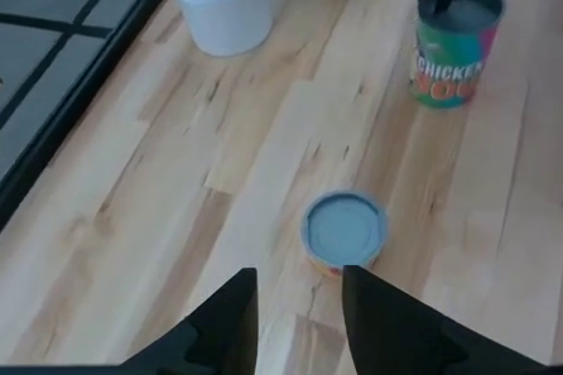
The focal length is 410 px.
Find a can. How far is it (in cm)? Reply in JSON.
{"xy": [457, 32], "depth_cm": 31.5}
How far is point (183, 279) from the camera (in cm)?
35.4
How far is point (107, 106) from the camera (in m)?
0.475
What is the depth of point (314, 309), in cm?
31.9
